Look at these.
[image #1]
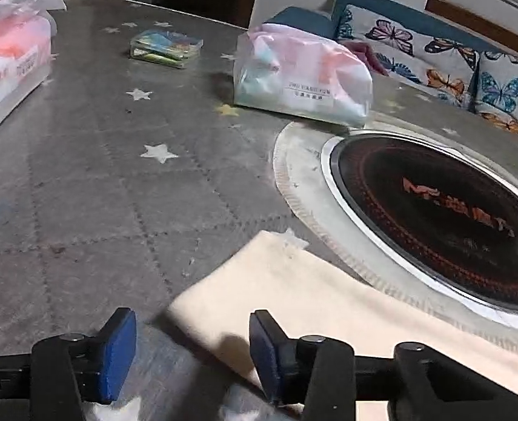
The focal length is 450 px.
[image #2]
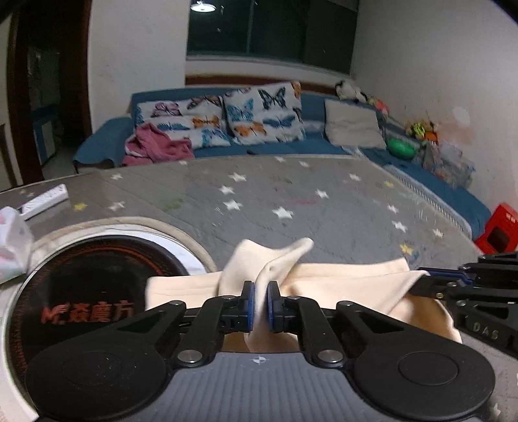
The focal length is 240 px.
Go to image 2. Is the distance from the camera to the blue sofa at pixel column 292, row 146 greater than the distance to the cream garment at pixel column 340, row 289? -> yes
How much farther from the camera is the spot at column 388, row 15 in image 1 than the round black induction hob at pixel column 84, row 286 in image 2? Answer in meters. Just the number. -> 1.58
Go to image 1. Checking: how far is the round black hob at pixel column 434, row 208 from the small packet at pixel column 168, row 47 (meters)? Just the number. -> 0.30
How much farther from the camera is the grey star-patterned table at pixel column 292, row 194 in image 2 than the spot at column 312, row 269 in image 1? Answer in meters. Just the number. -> 0.17
